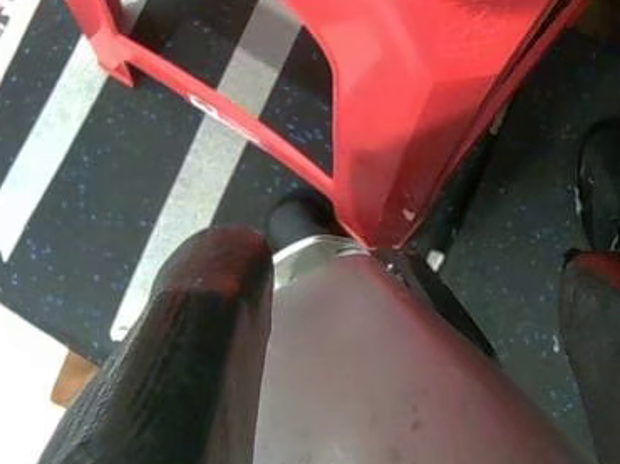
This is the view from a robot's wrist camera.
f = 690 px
Q: Give me the range from the camera to the surface at [535, 270].
1: 26.5 in
2: 18.9 in
A: 1
Q: For this image, determine the depth of the surface at [572, 235].
1: 15.4 in
2: 9.1 in
3: 26.3 in
4: 5.3 in
A: 3
Q: Along the viewing direction, how far away is the surface at [503, 203]?
1: 51.7 in
2: 26.4 in
3: 101.4 in
4: 13.4 in
A: 2
Q: Does the surface at [396, 200] or the surface at [15, 81] sit farther from the camera?
1: the surface at [396, 200]
2: the surface at [15, 81]
A: 2
Q: What distance separates the surface at [396, 200] from the surface at [327, 255]?
1: 8.9 in
2: 15.4 in
3: 3.0 in
4: 5.1 in
A: 4
